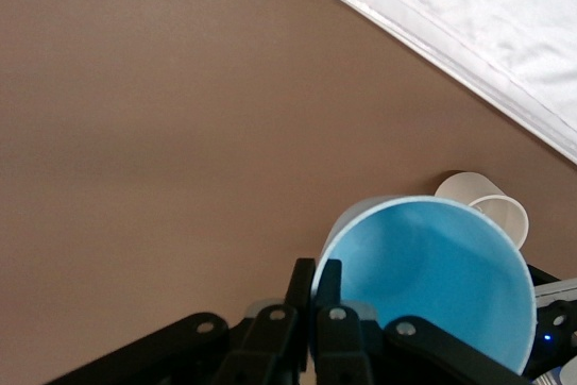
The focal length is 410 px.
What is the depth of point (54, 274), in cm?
57.8
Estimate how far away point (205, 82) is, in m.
0.523
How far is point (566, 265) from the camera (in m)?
0.593
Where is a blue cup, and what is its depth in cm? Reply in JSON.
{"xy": [426, 256], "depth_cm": 21.0}
